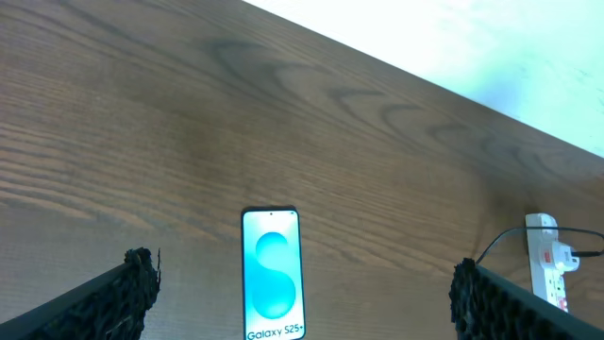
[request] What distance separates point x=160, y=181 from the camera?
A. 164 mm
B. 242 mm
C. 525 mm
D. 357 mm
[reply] D
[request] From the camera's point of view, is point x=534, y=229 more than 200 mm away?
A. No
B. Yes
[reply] B
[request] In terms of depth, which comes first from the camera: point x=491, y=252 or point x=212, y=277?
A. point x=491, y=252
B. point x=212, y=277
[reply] B
